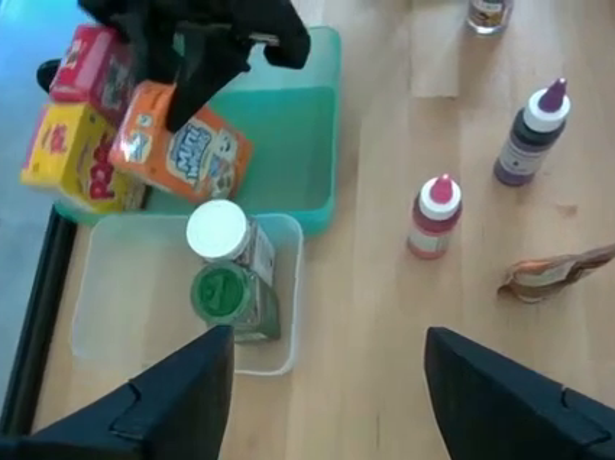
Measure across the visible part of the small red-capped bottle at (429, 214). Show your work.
True size ≈ 3.2 cm
Edge pixels: (413, 208), (455, 224)
Size in the image = √((455 − 413)² + (224 − 208)²) = 45 px
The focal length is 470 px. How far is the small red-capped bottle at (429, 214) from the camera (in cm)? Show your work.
Depth = focal length × true size ÷ size in the image = 470 × 3.2 ÷ 45 = 33.4 cm
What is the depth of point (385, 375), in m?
0.39
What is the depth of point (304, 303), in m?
0.42
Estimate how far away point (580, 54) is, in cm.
44.0
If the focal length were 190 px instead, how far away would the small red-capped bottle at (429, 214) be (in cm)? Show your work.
Depth = focal length × true size ÷ size in the image = 190 × 3.2 ÷ 45 = 13.5 cm
